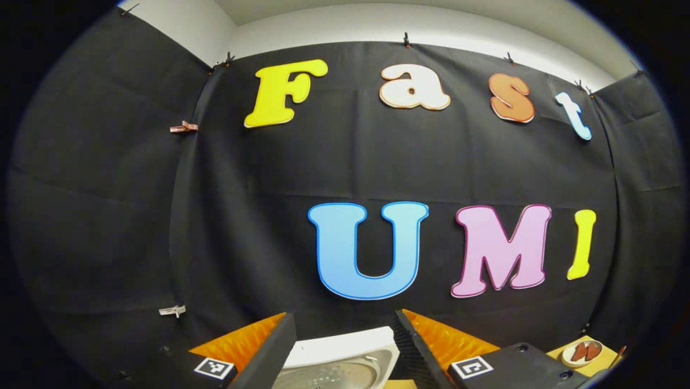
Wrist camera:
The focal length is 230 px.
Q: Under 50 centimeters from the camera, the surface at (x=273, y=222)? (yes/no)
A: no
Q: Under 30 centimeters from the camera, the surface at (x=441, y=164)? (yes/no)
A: no
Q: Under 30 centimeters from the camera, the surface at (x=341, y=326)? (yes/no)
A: no
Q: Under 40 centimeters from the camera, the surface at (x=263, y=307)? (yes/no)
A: no
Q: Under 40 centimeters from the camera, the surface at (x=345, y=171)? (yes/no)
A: no
